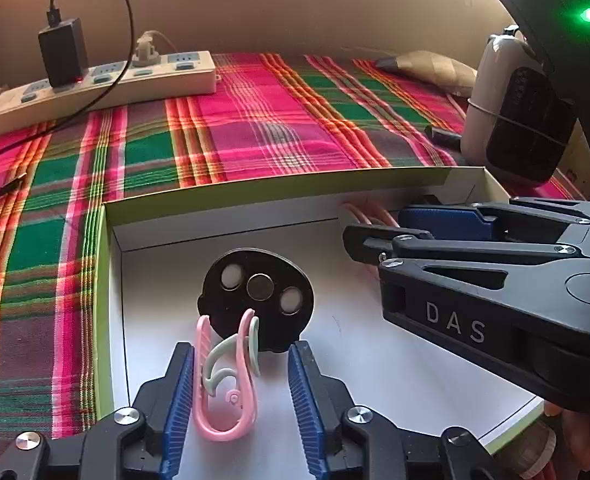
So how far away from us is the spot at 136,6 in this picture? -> 34.9 centimetres
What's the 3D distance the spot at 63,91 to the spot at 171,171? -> 17.4 centimetres
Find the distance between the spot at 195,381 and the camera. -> 10.5 centimetres
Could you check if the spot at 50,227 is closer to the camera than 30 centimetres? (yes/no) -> yes
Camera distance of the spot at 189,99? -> 28.4 centimetres
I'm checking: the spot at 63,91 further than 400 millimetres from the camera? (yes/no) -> no
